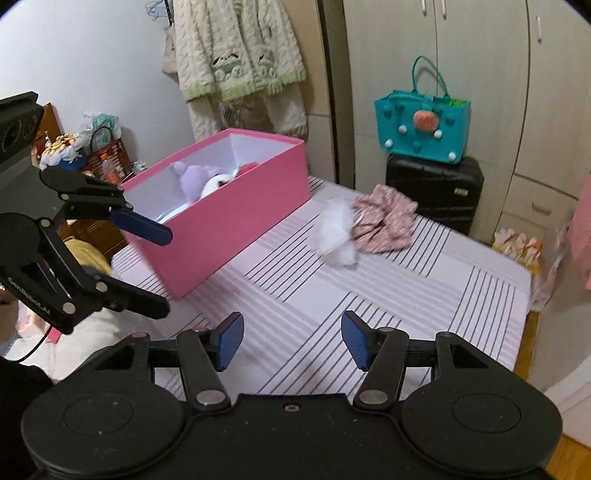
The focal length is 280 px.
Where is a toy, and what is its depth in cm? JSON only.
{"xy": [336, 233], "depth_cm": 32.8}
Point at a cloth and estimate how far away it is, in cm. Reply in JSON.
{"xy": [386, 218], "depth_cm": 36.7}
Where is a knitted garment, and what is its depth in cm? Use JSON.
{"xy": [236, 55], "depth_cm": 84.6}
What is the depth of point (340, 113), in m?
1.10
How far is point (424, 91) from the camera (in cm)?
79.6
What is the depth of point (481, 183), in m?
0.73
